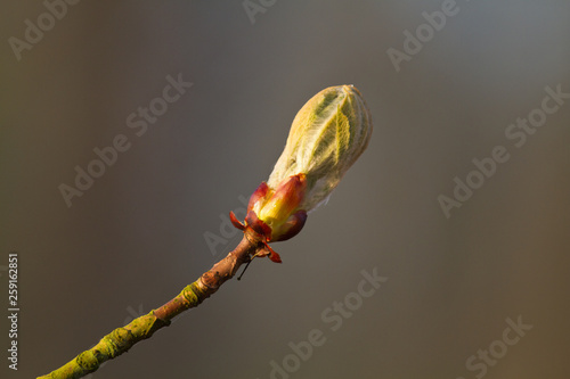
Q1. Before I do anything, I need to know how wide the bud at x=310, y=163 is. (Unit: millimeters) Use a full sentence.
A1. Measured across, the bud at x=310, y=163 comes to 13 mm.

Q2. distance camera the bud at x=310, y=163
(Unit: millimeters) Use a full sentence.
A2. The camera sees the bud at x=310, y=163 at a depth of 168 mm.

